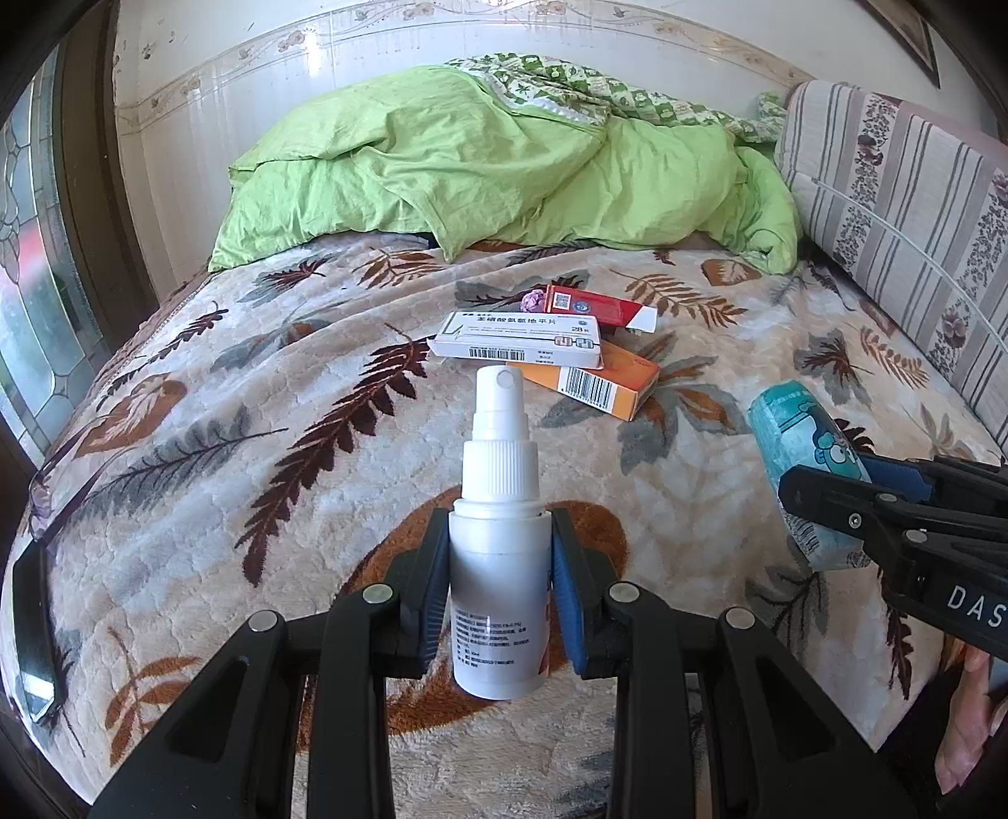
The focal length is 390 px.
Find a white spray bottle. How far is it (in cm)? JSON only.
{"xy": [499, 567], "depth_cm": 9.4}
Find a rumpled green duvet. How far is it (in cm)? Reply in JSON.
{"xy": [504, 177], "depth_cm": 45.9}
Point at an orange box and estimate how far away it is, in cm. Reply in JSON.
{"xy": [596, 382], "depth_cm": 24.5}
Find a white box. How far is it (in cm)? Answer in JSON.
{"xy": [520, 337], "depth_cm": 25.3}
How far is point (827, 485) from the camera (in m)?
0.096
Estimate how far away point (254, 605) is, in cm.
14.1
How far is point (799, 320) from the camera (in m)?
0.351
